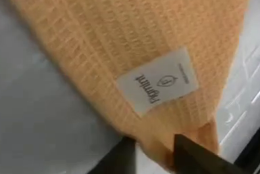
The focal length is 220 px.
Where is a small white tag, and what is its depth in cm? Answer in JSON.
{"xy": [159, 88], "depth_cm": 10.4}
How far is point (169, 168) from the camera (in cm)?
12.0
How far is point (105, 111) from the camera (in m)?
0.09
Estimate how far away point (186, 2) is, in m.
0.09
